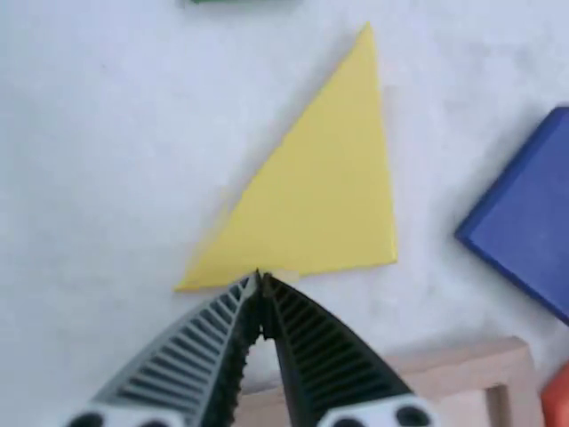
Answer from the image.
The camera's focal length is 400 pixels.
**camera to the spot at pixel (559, 300) distance pls
(in centimeters) Format: JSON**
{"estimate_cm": 12.3}

**the depth at the spot at pixel (529, 17)? (in centimeters) Format: JSON**
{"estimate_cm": 11.1}

**The spot at pixel (324, 100): more than 20 cm from the lens or not? Format: JSON**
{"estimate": false}

**Give me the range from the camera to the spot at pixel (465, 391). (in centimeters) Format: JSON**
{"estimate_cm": 12.8}

